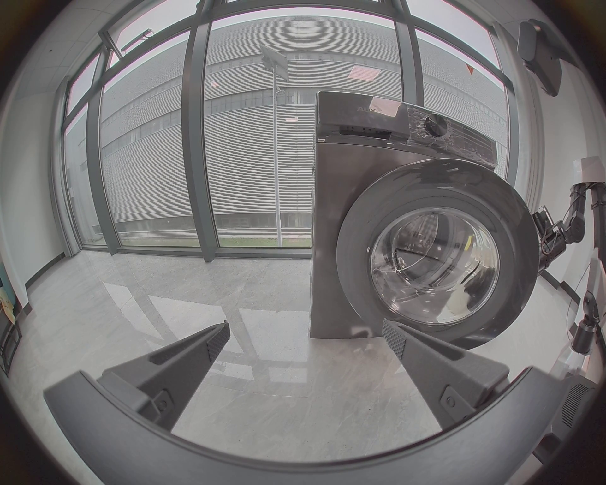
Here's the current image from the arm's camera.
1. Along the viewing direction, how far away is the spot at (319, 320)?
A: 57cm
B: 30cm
A
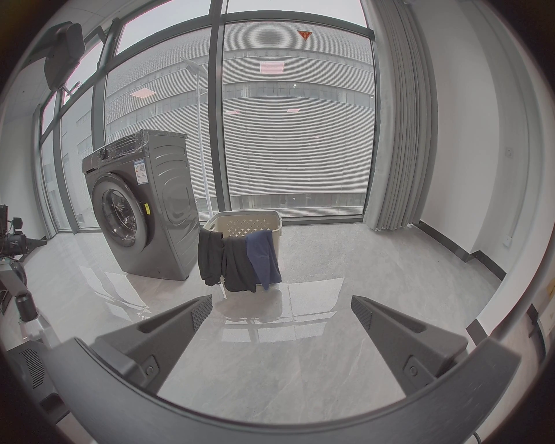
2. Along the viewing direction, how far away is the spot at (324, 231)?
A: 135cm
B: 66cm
A
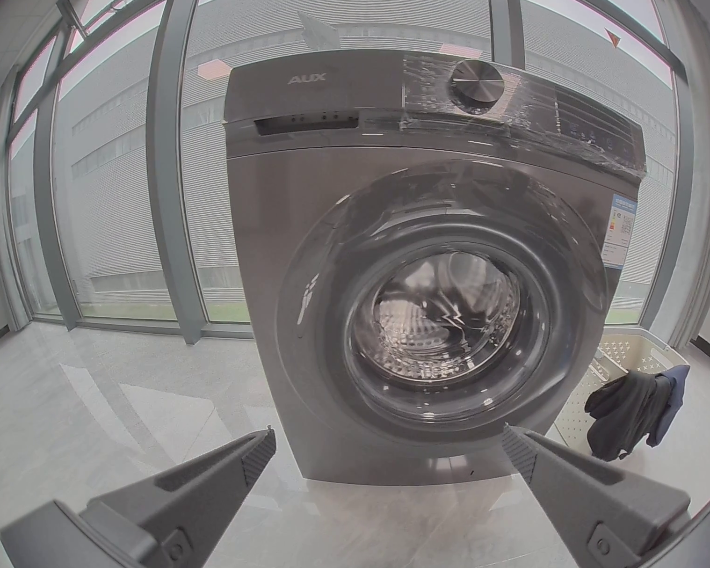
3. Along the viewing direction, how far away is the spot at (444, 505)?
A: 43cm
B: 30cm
A
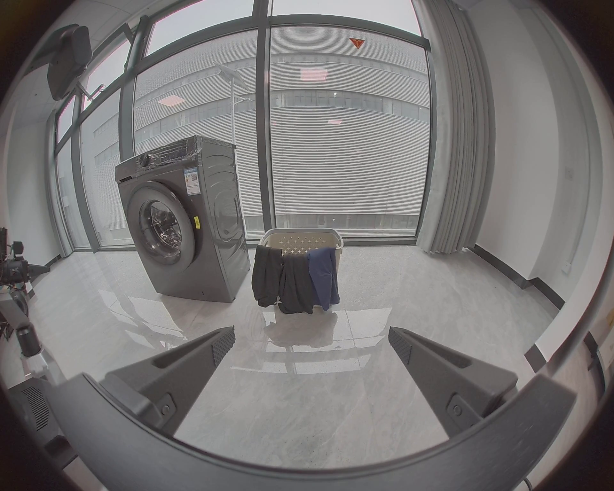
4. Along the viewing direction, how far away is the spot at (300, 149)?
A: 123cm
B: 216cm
A
